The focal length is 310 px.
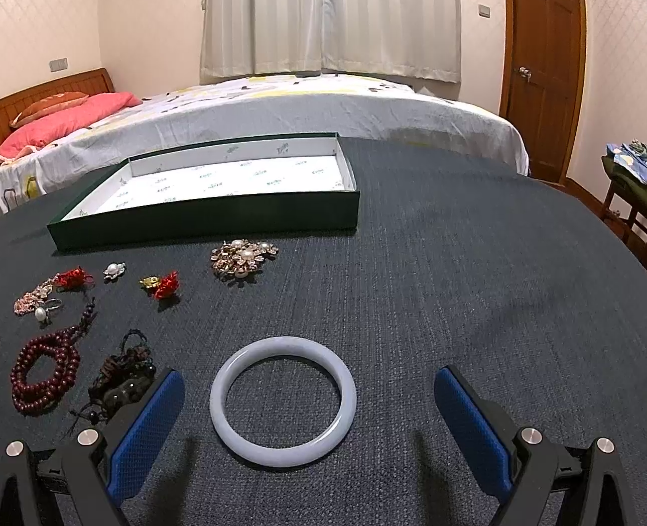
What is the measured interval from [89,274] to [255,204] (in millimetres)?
164

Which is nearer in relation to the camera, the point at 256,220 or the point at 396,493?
the point at 396,493

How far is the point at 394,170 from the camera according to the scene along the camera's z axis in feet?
1.252

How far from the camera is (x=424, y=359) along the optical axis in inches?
6.05

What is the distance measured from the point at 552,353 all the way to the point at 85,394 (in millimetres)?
285

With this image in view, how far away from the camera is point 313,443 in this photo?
0.111 m

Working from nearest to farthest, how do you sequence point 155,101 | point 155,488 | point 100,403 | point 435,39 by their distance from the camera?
1. point 155,488
2. point 100,403
3. point 155,101
4. point 435,39

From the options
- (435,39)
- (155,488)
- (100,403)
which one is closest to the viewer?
(155,488)

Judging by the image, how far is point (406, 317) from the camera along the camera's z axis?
0.179 m

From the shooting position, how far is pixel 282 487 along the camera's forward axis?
0.330 feet

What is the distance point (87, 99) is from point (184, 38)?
2.734 feet

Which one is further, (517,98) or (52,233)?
(517,98)

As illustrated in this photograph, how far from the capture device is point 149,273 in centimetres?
21.6

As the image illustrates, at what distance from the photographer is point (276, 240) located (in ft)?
0.810

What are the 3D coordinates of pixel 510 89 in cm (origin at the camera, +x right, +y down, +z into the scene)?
(132.2, -124.4, 162.2)

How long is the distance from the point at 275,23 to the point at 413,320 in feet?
6.577

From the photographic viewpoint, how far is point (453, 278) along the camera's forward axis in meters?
0.209

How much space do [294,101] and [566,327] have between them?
59.8cm

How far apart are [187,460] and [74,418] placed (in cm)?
7.9

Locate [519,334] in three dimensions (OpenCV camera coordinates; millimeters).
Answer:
(125, 43, 163)

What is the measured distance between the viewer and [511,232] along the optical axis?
0.264 m

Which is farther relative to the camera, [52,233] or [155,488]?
[52,233]

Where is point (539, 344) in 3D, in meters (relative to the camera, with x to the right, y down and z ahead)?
(0.139, 0.048, 0.156)
